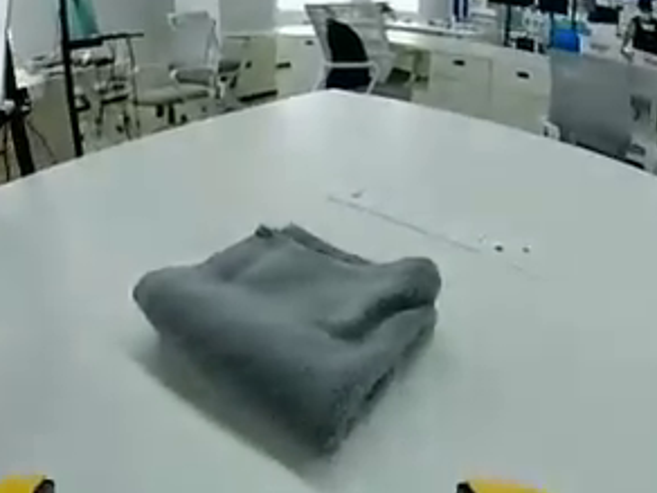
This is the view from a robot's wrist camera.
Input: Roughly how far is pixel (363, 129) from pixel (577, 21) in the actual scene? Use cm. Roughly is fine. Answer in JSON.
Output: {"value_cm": 574}
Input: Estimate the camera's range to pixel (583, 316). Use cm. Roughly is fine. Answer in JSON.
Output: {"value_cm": 40}
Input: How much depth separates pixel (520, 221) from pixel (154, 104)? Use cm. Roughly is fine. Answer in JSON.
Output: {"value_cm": 230}
